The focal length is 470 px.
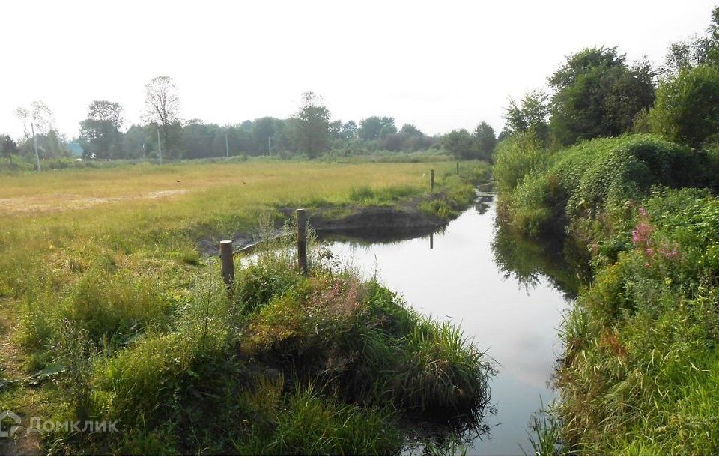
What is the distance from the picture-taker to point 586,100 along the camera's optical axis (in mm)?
23422

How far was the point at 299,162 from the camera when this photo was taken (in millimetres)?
58625

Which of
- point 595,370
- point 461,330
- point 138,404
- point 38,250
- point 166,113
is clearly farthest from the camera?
point 166,113

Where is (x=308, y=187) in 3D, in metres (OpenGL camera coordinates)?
(-2.47, 1.99, -22.88)

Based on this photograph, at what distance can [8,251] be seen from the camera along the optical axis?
9.39 meters

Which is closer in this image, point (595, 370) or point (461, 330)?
point (595, 370)

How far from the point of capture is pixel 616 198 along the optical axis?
38.5 ft

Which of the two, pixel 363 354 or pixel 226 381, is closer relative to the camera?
pixel 226 381

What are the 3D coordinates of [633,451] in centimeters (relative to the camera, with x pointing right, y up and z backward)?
(230, -187, -394)

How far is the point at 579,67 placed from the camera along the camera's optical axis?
2792 cm

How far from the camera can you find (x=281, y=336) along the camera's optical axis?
5.70 metres

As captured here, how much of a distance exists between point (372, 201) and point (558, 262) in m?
8.61

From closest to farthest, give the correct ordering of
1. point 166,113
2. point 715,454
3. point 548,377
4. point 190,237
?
1. point 715,454
2. point 548,377
3. point 190,237
4. point 166,113

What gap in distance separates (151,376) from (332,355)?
2122mm

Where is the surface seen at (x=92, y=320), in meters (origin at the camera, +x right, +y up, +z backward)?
(-3.31, -1.14, -5.80)

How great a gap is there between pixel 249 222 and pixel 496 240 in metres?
8.76

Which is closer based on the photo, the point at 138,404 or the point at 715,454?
the point at 715,454

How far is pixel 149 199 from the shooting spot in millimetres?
19172

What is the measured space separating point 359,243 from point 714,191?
34.8 feet

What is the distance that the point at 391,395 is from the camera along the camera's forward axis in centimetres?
574

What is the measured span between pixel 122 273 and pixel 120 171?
128 feet

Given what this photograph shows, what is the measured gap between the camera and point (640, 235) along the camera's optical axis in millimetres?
7523

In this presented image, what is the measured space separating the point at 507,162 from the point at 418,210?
5.17m
